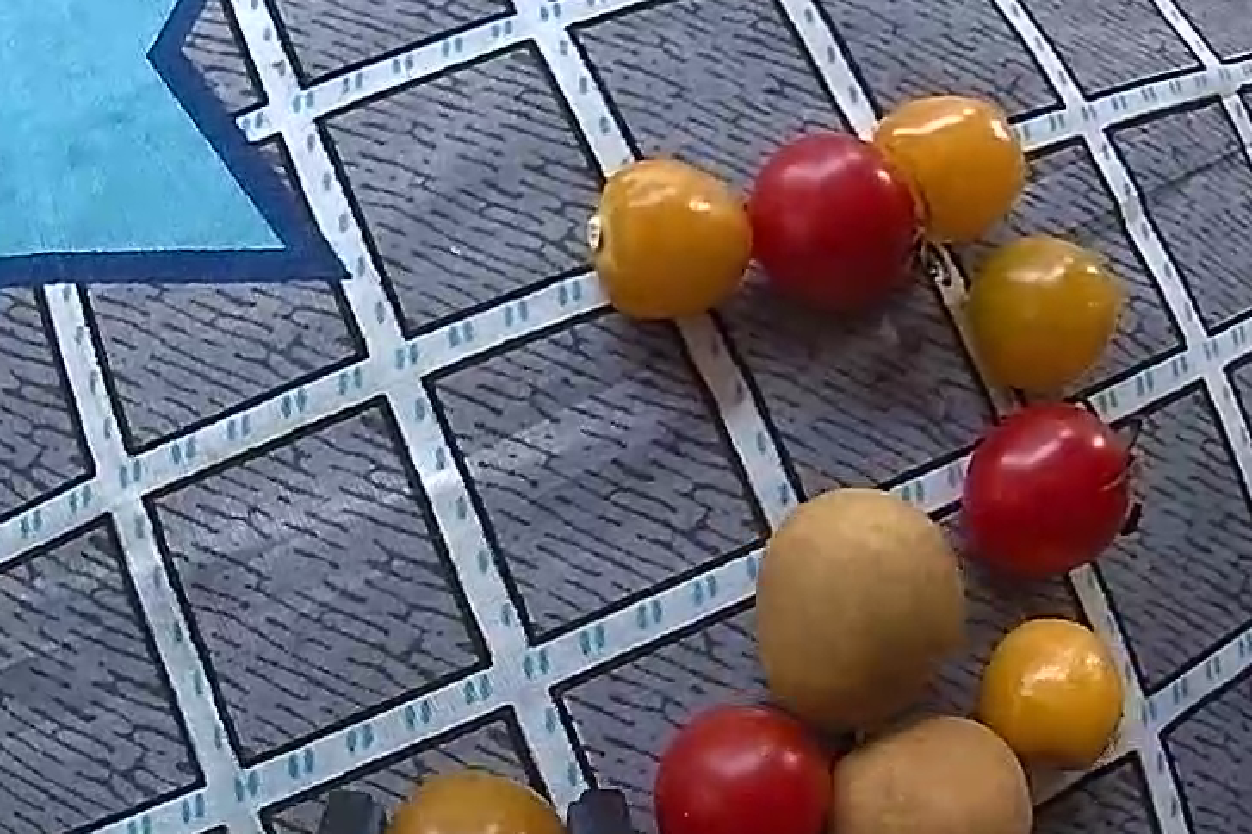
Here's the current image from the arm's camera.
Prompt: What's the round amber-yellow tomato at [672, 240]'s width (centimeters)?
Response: 2.0 centimeters

